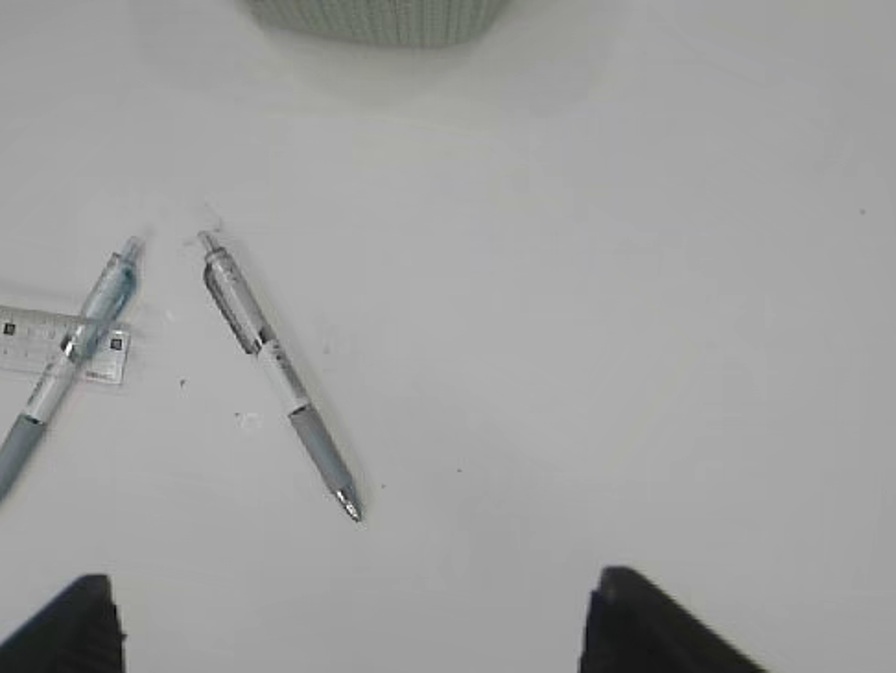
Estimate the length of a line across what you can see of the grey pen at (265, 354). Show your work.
Physical size ≈ 15.0 cm
Edges: (199, 235), (357, 520)
Size in the image = √((357 − 199)² + (520 − 235)²) = 326 px
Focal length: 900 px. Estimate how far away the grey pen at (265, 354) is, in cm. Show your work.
Depth = focal length × physical size / size in the image = 900 × 15.0 / 326 = 41.4 cm
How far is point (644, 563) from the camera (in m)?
0.385
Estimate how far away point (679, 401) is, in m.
0.391
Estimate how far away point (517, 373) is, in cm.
39.9
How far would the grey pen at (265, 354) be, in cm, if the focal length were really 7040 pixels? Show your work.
Depth = focal length × physical size / size in the image = 7040 × 15.0 / 326 = 323.9 cm
